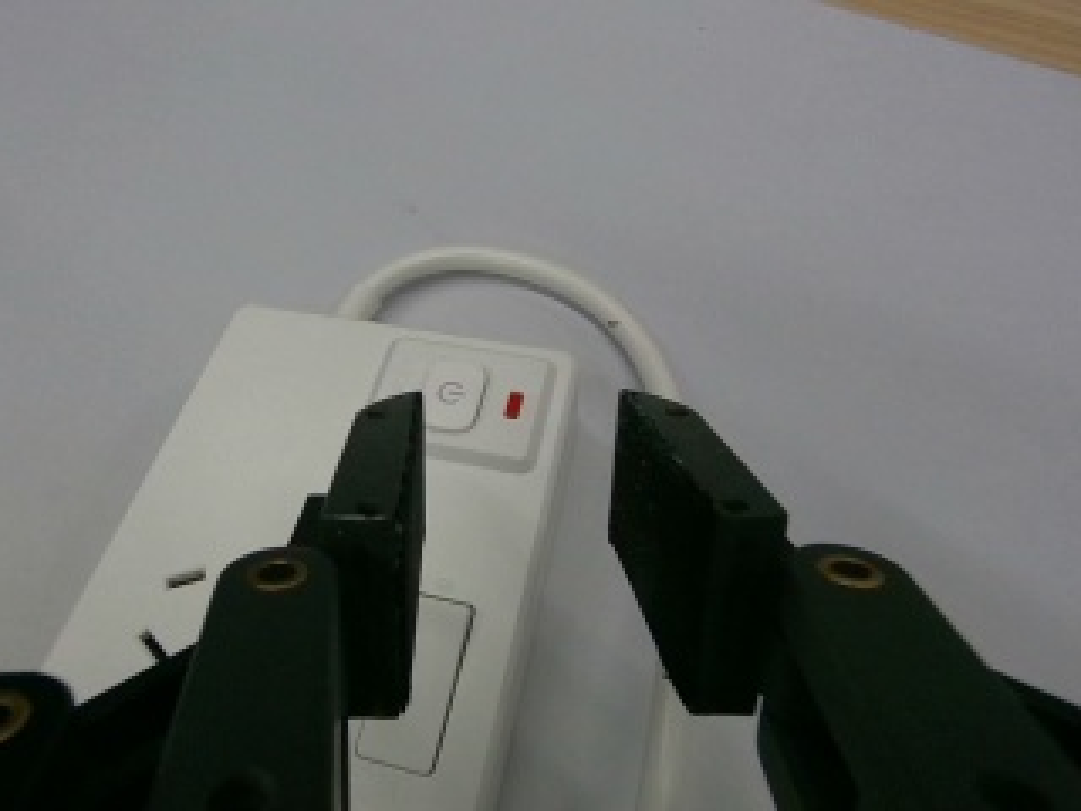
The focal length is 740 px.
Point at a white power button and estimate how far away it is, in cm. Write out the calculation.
Pixel: (457, 380)
Endpoints: (424, 388), (476, 401)
Size in the image = √((476 − 424)² + (401 − 388)²) = 54 px
Physical size ≈ 1.2 cm
Distance = focal length × physical size ÷ size in the image = 740 × 1.2 ÷ 54 = 16.4 cm
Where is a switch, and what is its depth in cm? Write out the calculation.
Pixel: (396, 741)
Endpoints: (393, 764), (434, 600)
Size in the image = √((434 − 393)² + (764 − 600)²) = 169 px
Physical size ≈ 2.8 cm
Distance = focal length × physical size ÷ size in the image = 740 × 2.8 ÷ 169 = 12.3 cm
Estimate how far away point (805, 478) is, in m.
0.17
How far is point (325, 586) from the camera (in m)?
0.07
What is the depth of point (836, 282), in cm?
20.0
